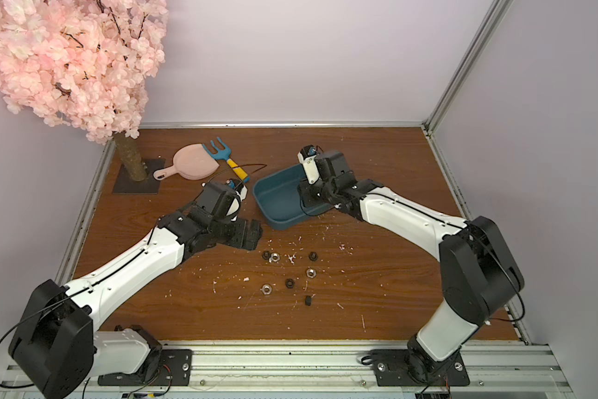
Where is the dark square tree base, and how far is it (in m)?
(150, 184), 1.073 m
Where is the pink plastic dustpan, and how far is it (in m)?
(191, 161), 1.135 m
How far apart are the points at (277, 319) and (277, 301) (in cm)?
4.1
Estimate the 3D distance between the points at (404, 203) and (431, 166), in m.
0.66
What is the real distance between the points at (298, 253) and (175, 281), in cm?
33.5
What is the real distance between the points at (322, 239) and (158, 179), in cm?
53.0
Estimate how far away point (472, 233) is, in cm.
51.0
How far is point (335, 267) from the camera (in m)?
0.90
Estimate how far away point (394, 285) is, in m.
0.87
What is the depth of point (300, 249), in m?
0.93
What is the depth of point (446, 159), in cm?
119.1
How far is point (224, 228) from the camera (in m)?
0.71
